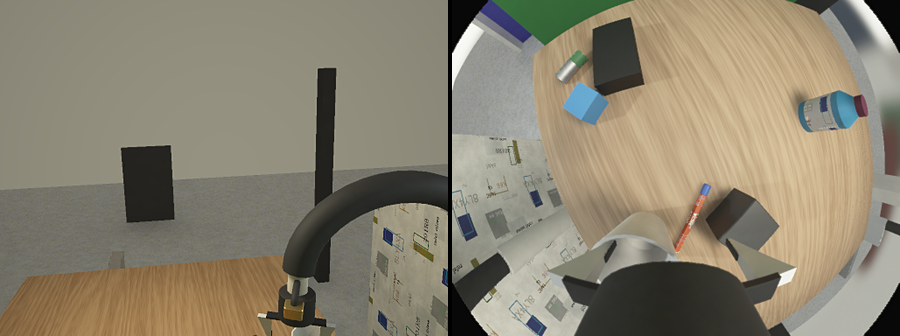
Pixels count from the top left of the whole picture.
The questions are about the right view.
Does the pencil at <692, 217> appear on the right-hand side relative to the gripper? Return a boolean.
True
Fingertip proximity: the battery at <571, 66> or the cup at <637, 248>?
The cup.
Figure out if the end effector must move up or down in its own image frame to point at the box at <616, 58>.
Up.
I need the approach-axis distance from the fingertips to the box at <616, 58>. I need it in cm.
3.9 centimeters.
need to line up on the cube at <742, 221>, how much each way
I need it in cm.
Right by 7.4 centimeters / up by 0.9 centimeters.
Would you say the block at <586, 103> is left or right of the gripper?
Left.
